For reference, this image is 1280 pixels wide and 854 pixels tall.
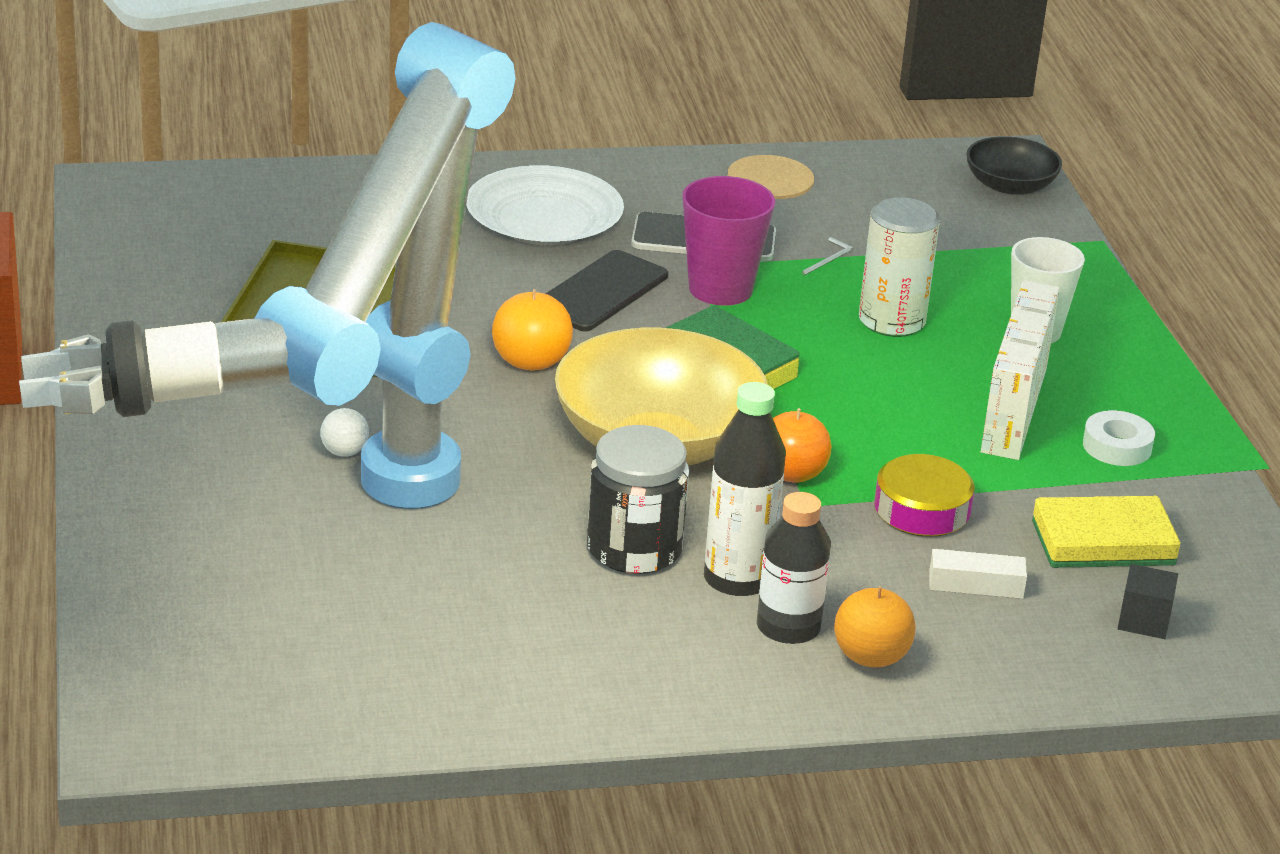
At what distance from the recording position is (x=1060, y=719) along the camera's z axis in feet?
7.217

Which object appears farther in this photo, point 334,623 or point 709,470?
point 709,470

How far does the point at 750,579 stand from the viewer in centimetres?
230.4

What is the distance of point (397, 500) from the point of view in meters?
2.380

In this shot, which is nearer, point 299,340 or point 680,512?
point 299,340

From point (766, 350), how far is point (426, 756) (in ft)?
2.096

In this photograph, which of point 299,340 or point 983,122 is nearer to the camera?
point 299,340

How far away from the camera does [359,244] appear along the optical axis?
208.1 centimetres

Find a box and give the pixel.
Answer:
[1020, 370]

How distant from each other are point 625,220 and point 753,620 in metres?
0.680

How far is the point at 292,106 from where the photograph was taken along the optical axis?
444.6cm

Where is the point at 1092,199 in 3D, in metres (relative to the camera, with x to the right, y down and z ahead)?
(0.735, -0.369, 4.486)

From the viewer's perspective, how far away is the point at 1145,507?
2.415 metres

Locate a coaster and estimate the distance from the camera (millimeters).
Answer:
(775, 174), 2939 millimeters

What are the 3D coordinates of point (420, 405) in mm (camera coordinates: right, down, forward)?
(-187, -18, 2350)

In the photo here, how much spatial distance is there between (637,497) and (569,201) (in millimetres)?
654

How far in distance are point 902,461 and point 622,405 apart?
27.2 centimetres

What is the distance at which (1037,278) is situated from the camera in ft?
8.646

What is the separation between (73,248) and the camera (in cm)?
272.8
